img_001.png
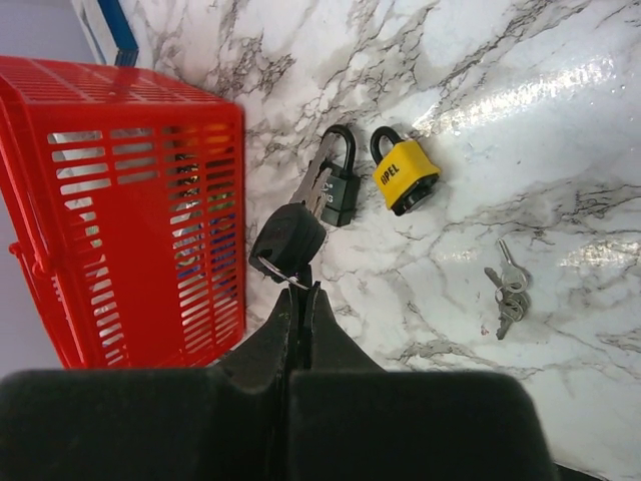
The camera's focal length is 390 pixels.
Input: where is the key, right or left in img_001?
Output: right
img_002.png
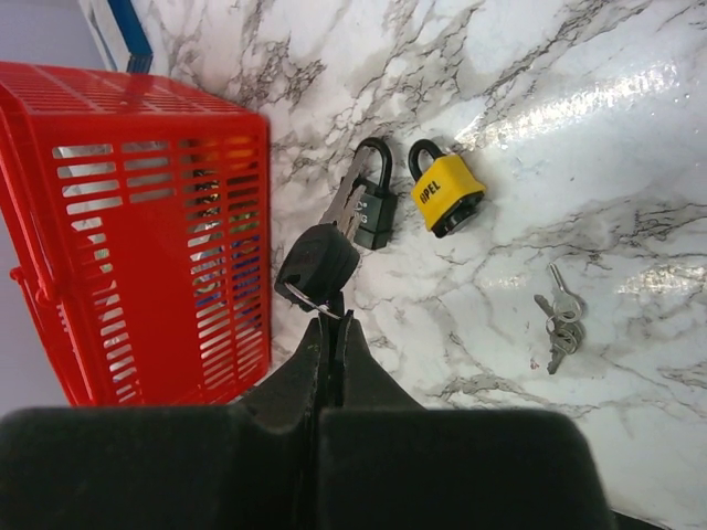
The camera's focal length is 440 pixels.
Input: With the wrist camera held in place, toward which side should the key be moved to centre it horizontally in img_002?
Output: left
